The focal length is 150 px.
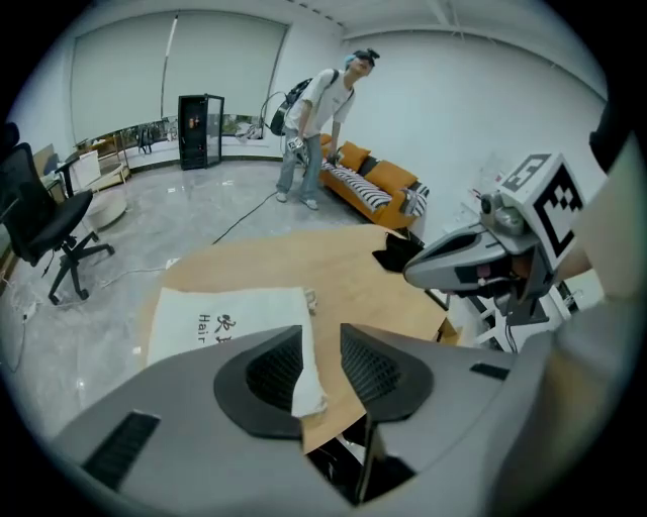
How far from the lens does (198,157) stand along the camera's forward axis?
63.90 inches

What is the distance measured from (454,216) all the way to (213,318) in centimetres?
178.4

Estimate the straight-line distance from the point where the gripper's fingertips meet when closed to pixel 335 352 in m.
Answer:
0.220

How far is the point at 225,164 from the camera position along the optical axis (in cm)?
204.5

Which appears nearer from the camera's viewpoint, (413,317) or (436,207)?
(413,317)

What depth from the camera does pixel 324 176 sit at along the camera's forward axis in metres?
1.858

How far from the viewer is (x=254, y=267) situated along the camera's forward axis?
14.15 inches

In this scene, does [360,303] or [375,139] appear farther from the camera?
[375,139]

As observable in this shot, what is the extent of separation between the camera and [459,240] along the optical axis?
141 millimetres

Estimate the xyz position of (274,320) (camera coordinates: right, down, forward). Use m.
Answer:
(-0.084, 0.118, 0.249)

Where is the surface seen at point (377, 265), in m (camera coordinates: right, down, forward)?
(0.187, 0.039, 0.499)

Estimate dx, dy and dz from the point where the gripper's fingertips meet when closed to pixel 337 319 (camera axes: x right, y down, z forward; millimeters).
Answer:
(25, 96, 218)

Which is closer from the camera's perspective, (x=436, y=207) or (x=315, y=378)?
(x=315, y=378)

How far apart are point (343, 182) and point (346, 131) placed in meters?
1.382

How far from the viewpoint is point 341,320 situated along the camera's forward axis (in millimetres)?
328

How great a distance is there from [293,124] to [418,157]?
142.0 cm

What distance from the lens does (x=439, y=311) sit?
421mm

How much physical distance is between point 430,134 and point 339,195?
1393 mm

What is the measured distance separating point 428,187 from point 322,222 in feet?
4.191

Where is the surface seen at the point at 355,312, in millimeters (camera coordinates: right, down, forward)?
(80, 144, 353)

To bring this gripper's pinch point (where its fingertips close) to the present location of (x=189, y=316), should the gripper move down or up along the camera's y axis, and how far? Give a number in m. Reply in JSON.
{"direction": "down", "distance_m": 0.059}

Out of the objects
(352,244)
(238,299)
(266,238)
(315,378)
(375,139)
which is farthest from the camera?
(375,139)

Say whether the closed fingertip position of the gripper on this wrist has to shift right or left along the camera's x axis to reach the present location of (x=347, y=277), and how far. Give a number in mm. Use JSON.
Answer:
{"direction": "right", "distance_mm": 62}

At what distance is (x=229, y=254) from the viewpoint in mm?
360

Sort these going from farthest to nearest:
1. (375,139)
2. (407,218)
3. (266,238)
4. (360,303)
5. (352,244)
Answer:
(375,139) > (407,218) > (352,244) > (266,238) > (360,303)

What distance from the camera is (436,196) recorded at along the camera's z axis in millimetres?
1401

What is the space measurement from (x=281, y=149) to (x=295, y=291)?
314.8cm
